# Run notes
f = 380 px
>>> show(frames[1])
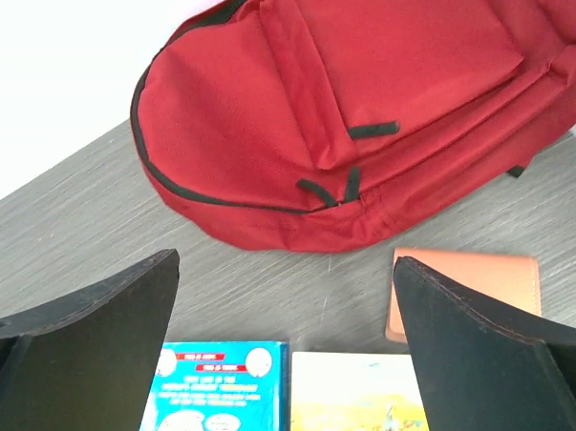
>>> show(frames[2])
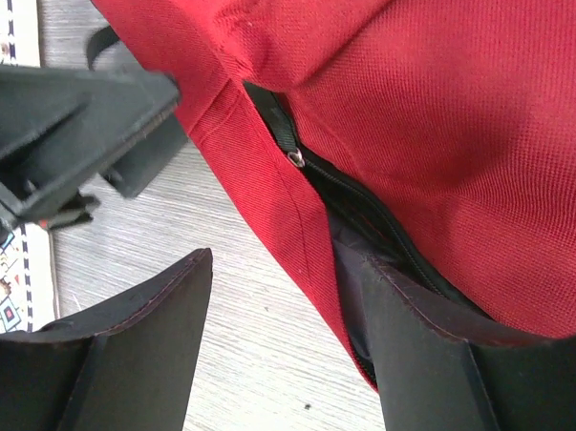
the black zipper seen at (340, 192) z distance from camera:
18.2 centimetres
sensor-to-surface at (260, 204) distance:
19.9 centimetres
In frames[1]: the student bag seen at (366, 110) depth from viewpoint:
32.6 centimetres
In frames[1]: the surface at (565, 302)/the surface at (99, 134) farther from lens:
the surface at (99, 134)
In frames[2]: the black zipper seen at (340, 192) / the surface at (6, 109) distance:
14.8 centimetres
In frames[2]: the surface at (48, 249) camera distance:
35.4 centimetres
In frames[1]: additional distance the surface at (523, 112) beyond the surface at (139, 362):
16.8 centimetres
